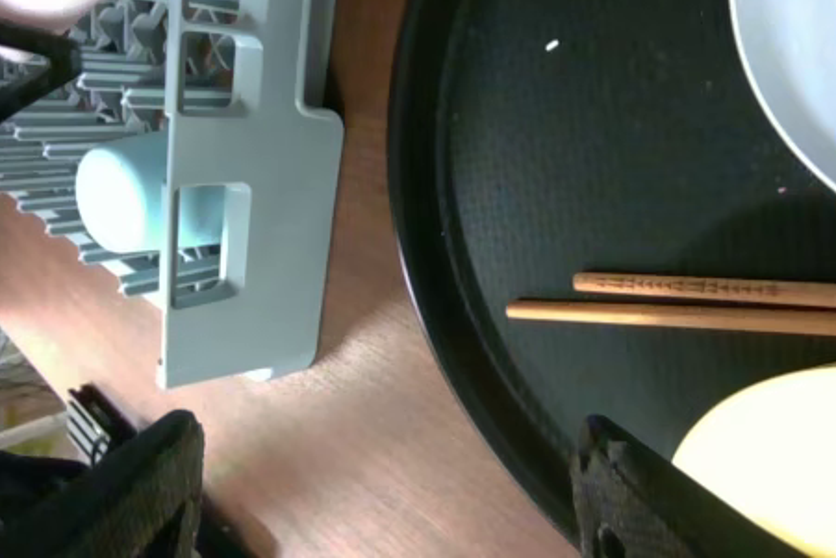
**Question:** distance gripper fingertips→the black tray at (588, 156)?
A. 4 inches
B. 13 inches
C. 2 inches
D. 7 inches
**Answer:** D. 7 inches

